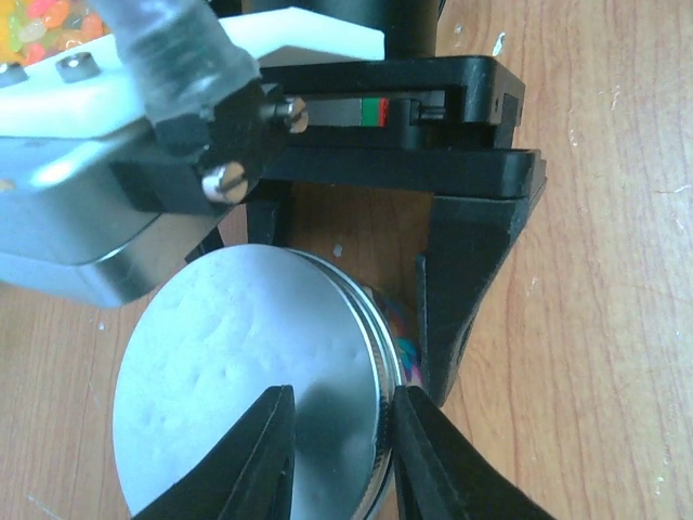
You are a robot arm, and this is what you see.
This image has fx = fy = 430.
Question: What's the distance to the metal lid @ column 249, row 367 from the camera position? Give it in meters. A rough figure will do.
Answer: 0.11

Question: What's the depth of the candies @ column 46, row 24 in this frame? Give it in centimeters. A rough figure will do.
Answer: 28

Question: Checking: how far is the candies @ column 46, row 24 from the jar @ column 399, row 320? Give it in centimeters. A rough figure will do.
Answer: 31

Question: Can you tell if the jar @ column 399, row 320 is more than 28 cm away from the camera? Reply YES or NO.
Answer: NO

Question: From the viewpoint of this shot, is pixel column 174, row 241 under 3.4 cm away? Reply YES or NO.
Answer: NO

